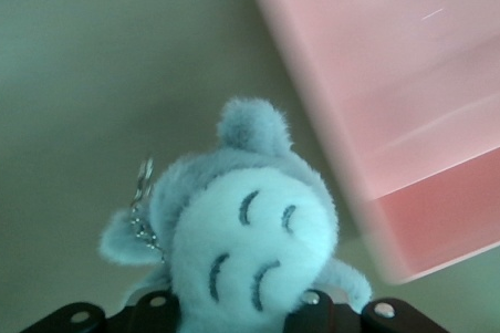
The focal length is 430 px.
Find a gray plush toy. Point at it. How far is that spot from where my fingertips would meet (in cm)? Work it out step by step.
Where the fingertips would meet: at (243, 263), depth ≈ 16.4 cm
Gray plush toy: at (236, 227), depth ≈ 11.4 cm
Ahead = object depth - fingertip depth = 11.4 - 16.4 = -5.0 cm
Right of the fingertips ≈ 0.1 cm
Down from the fingertips ≈ -2.8 cm
Straight-line distance = sqrt(ahead^2 + right^2 + down^2) = sqrt((-5.0)^2 + 0.1^2 + (-2.8)^2) = 5.7 cm
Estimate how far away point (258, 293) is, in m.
0.109
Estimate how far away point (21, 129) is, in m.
0.376
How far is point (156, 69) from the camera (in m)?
0.363
